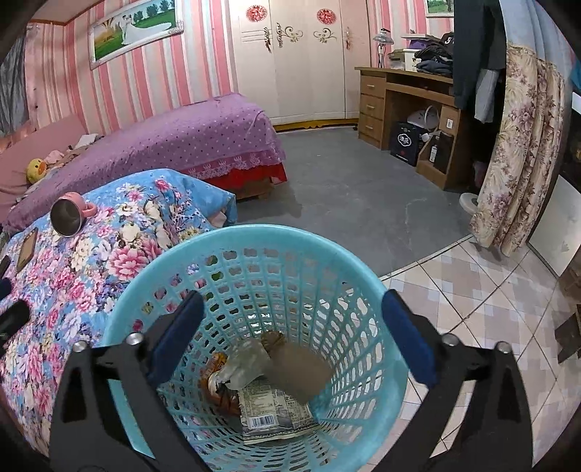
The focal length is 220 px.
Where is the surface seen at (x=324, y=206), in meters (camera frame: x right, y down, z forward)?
(0.180, -0.130, 1.159)

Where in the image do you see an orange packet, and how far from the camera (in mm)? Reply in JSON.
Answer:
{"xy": [214, 389], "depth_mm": 248}

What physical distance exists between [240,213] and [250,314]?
893mm

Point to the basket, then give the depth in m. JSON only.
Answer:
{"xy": [120, 316], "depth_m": 0.152}

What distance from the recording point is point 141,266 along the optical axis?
23.2 cm

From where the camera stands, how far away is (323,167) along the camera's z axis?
1.525 meters

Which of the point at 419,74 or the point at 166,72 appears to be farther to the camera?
the point at 166,72

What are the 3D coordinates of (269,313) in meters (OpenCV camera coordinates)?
(-0.029, 0.118, 0.305)

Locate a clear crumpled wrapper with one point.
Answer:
(243, 363)

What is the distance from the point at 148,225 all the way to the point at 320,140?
198.2cm

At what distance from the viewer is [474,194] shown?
1.102m

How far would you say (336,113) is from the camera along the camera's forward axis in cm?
231.8

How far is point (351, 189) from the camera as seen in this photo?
1.270 m

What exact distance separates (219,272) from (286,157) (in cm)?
160.3

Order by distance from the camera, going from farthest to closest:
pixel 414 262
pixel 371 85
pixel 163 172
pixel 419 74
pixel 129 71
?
1. pixel 129 71
2. pixel 371 85
3. pixel 419 74
4. pixel 414 262
5. pixel 163 172

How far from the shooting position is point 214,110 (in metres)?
1.090

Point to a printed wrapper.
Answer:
(276,414)

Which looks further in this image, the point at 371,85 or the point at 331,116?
the point at 331,116

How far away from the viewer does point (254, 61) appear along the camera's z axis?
1.752 m

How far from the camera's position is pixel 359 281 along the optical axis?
7.05 inches

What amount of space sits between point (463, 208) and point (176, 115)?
6.603 ft
